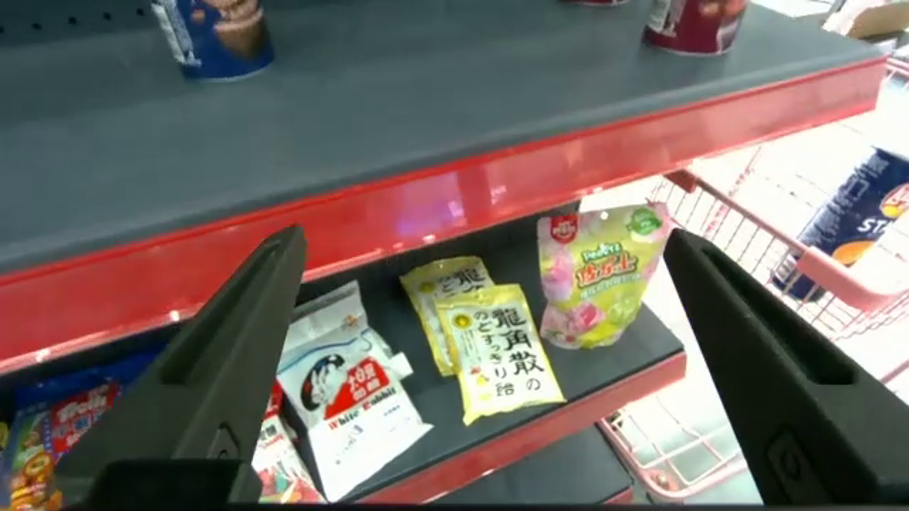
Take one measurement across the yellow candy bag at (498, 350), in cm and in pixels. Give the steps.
Real span ≈ 11.9 cm
Edge pixels: (457, 360), (540, 340)
Apparent span = √((540 − 457)² + (360 − 340)²) = 85 px
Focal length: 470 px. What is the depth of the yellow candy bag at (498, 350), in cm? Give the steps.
Depth = focal length × real span ÷ apparent span = 470 × 11.9 ÷ 85 = 65.8 cm
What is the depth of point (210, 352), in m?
0.087
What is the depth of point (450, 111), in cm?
28.4
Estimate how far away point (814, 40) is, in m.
0.361
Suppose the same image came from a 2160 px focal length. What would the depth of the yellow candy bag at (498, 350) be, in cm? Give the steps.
Depth = focal length × real span ÷ apparent span = 2160 × 11.9 ÷ 85 = 302.4 cm
